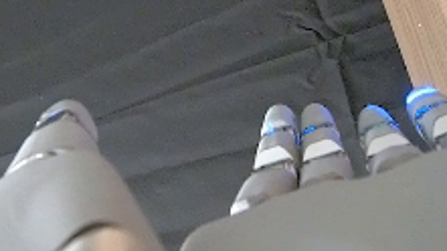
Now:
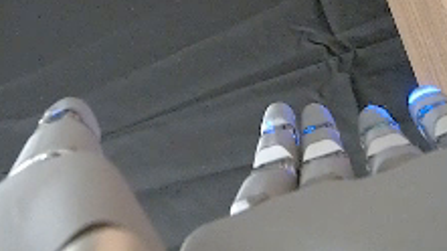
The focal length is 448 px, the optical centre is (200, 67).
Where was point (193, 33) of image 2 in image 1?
[181, 18]
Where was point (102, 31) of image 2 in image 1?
[89, 16]
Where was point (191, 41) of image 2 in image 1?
[179, 26]
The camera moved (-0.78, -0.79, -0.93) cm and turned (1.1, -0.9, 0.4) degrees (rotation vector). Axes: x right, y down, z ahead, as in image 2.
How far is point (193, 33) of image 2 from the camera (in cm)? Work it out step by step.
In image 1: (181, 18)
Lens distortion: small
Without the rotation = (181, 18) rotated by (-1.1, 0.9, -0.4) degrees = (188, 27)
Shift in y = 27 - 33 = -6 px, too small to triangulate
Estimated depth ≈ 72.9 cm
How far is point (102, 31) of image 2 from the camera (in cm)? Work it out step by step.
In image 1: (89, 16)
Lens distortion: small
Without the rotation = (89, 16) rotated by (-1.1, 0.9, -0.4) degrees = (96, 26)
Shift in x = 96 - 102 = -6 px, too small to triangulate
Estimated depth ≈ 80.3 cm
